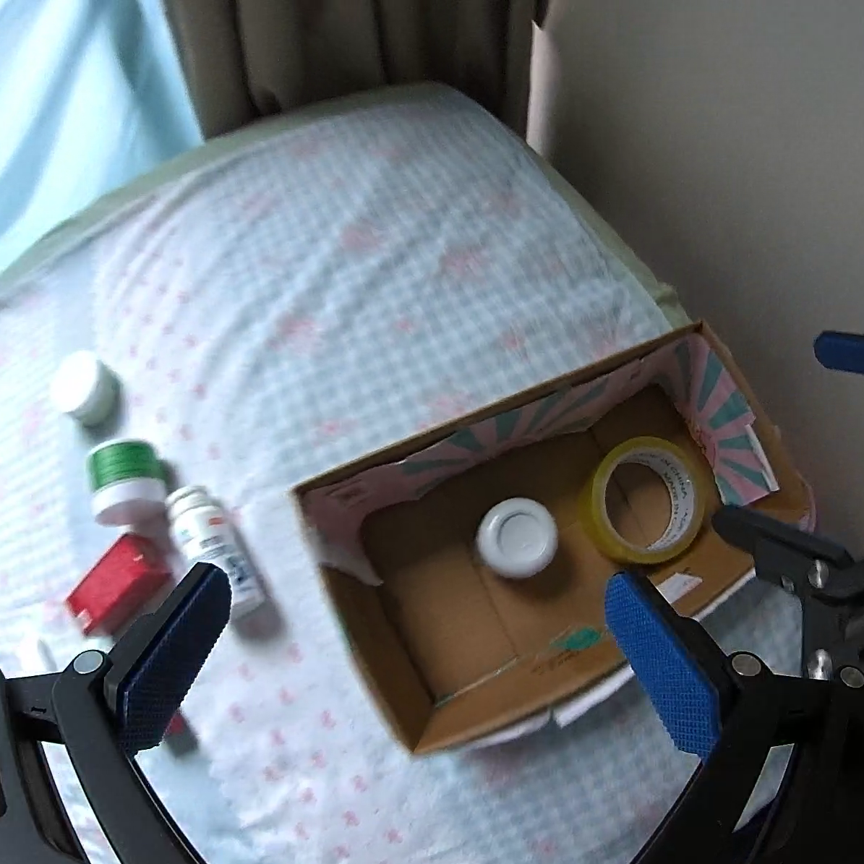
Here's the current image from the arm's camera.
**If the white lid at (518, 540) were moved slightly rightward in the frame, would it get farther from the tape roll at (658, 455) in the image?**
no

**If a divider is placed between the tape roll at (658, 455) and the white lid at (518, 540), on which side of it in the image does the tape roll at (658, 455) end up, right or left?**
right

